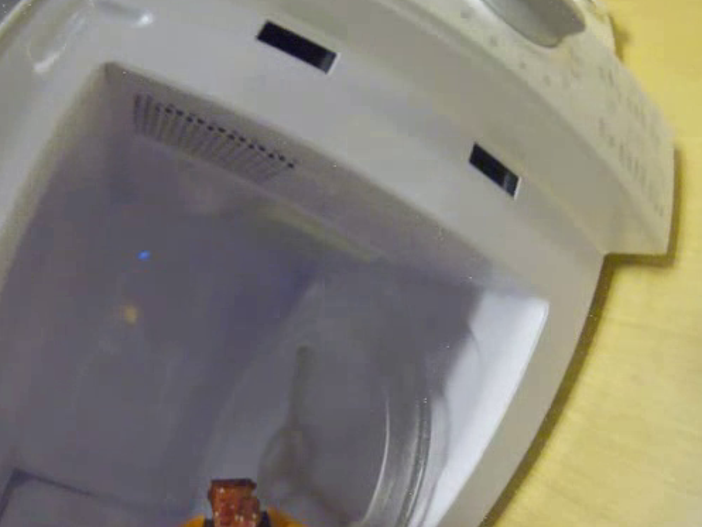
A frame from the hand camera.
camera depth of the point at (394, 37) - 12 cm
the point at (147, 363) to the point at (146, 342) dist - 2 cm
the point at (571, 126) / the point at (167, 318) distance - 32 cm
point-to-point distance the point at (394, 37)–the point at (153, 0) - 6 cm
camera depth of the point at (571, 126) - 15 cm
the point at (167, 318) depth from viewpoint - 34 cm
